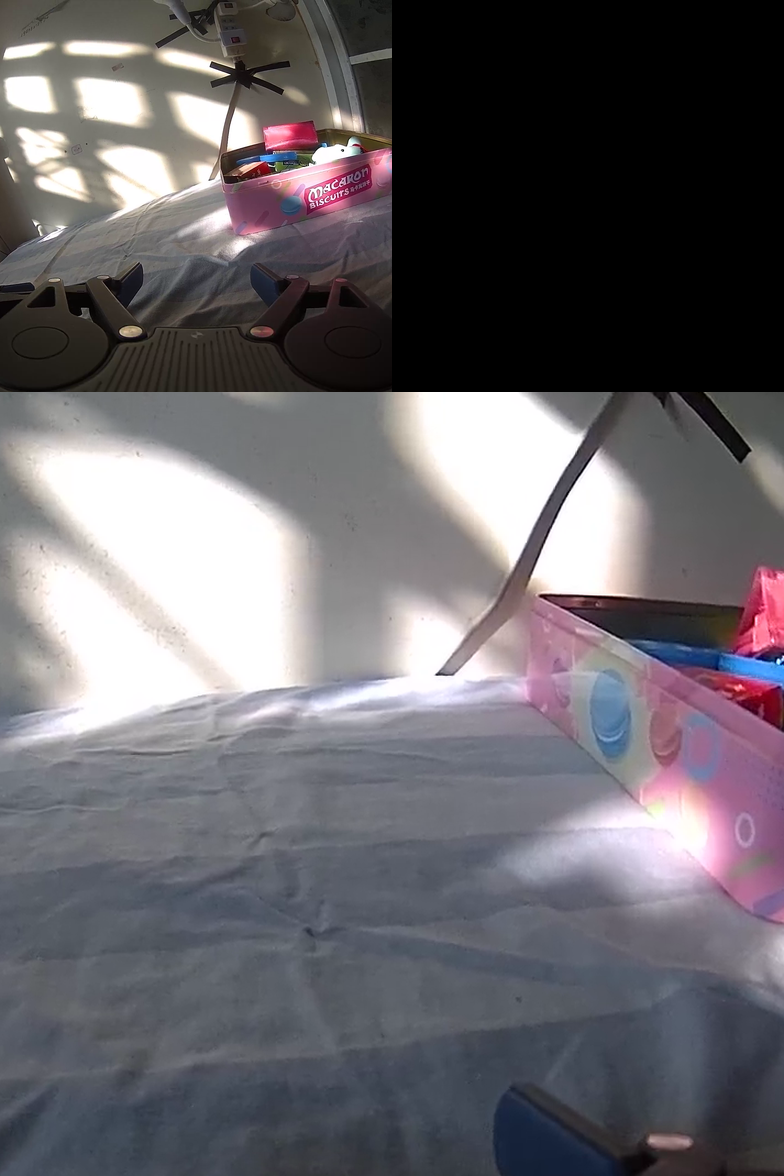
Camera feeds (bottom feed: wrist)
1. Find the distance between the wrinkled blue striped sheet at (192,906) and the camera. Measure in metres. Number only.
0.284
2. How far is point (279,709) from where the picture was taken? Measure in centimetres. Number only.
50.0
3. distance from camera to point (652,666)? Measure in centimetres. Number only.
37.2
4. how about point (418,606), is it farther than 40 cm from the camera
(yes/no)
yes
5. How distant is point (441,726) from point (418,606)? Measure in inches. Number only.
4.8
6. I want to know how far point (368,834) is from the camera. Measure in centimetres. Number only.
34.3
